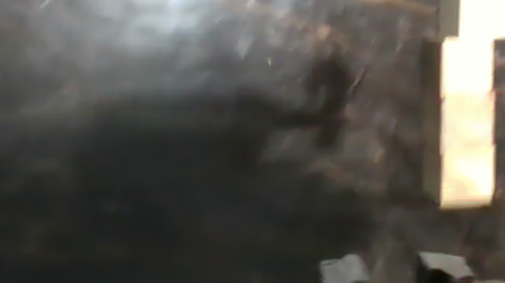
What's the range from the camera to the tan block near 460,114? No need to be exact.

377 mm

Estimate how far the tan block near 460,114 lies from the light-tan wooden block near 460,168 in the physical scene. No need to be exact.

30 mm

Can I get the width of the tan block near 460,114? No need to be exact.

37 mm

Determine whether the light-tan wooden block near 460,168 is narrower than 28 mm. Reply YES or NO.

NO

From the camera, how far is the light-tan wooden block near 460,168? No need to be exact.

382 mm

